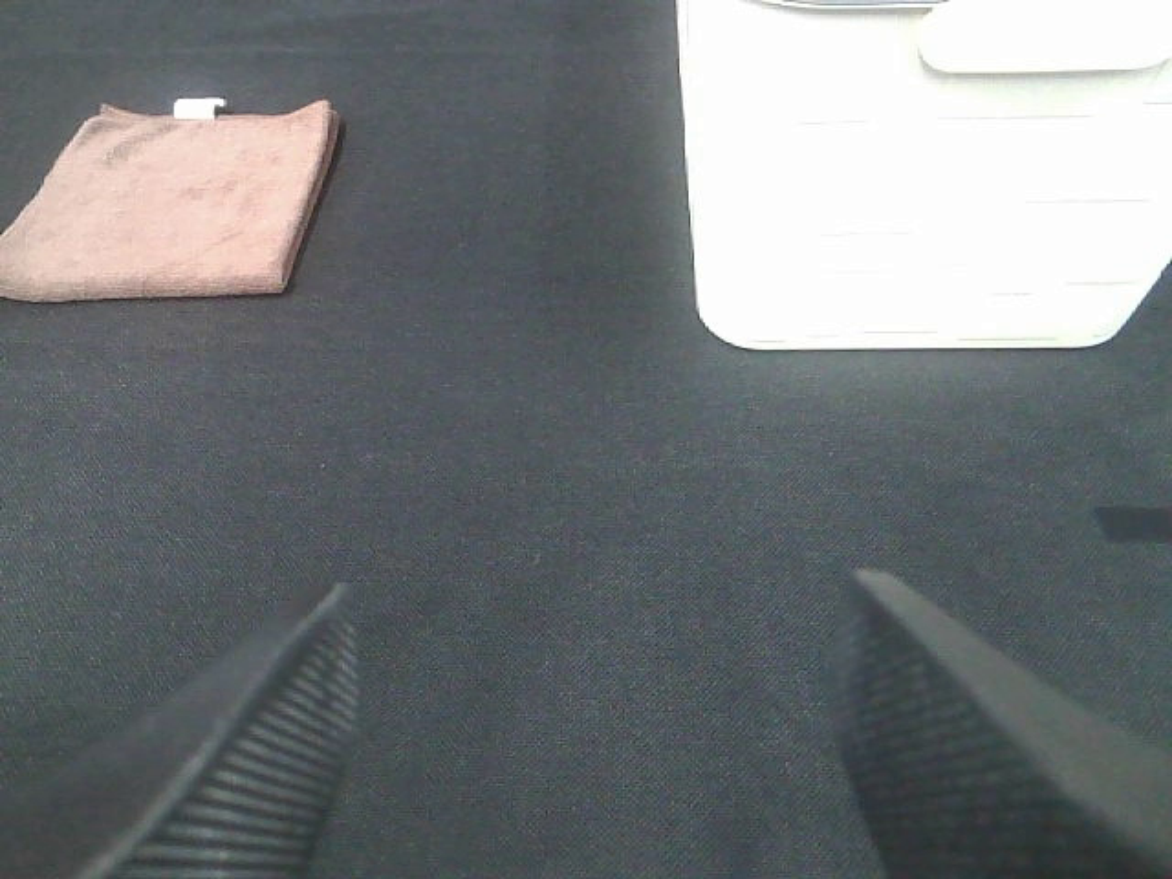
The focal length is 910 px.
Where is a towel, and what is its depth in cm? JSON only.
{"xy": [156, 206], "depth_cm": 55.4}
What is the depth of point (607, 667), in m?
0.364
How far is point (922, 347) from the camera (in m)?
0.458
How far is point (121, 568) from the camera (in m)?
0.403
